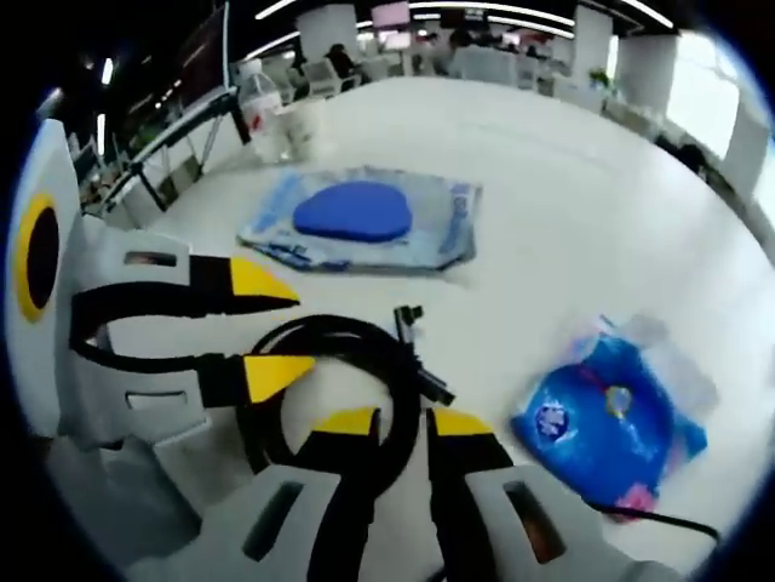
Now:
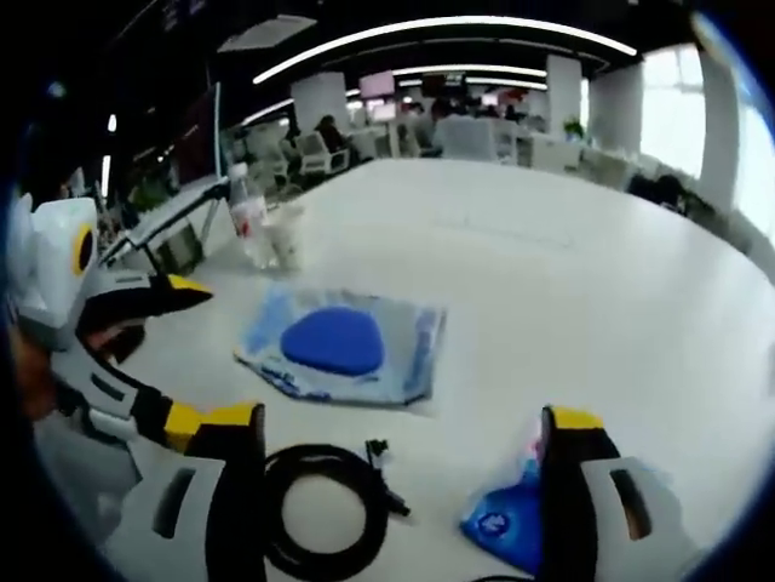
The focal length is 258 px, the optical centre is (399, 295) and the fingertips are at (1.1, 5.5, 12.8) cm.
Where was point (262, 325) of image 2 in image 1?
[271, 206]
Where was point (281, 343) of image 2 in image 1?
[293, 218]
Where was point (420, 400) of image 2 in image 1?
[458, 264]
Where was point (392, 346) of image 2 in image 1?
[422, 212]
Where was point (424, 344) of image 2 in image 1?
[461, 209]
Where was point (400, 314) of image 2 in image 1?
[430, 184]
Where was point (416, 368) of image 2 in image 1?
[452, 231]
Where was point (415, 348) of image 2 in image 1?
[451, 213]
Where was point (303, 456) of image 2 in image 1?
[315, 331]
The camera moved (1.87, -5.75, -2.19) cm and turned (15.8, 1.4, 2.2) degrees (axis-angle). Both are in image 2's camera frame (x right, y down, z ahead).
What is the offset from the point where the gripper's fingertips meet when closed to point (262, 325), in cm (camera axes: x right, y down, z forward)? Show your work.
Match in image 1: (271, 206)
Lens distortion: too large to triangulate
Depth ≈ 26.8 cm
Right of the camera ≈ -16.0 cm
Down from the camera ≈ 3.5 cm
Offset = (right, down, depth) - fingertips = (-16.0, 3.5, 26.8) - (1.1, 5.5, 12.8) = (-17.1, -2.0, 14.0) cm
If I closed now, would that point be between the fingertips? no
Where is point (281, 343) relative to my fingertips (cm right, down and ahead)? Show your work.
Match in image 1: (293, 218)
Lens distortion: too large to triangulate
Depth ≈ 24.6 cm
Right of the camera ≈ -12.3 cm
Down from the camera ≈ 5.1 cm
Offset = (right, down, depth) - fingertips = (-12.3, 5.1, 24.6) - (1.1, 5.5, 12.8) = (-13.4, -0.4, 11.8) cm
If I closed now, would that point be between the fingertips? no
